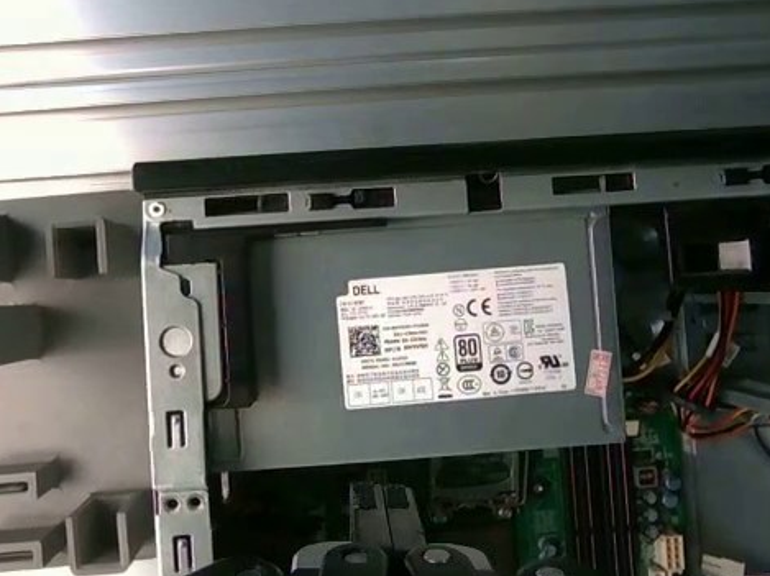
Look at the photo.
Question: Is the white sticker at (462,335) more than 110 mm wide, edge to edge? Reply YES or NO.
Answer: NO

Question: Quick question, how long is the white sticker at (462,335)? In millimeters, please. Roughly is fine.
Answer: 77 mm

